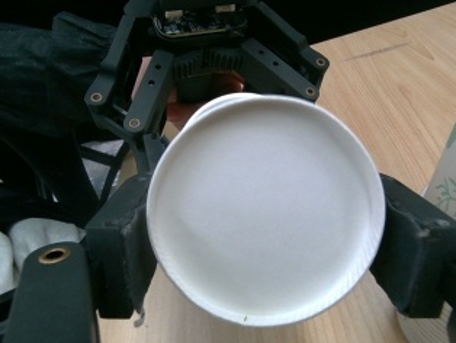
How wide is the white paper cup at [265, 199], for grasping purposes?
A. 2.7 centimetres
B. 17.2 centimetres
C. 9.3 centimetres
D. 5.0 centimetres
D
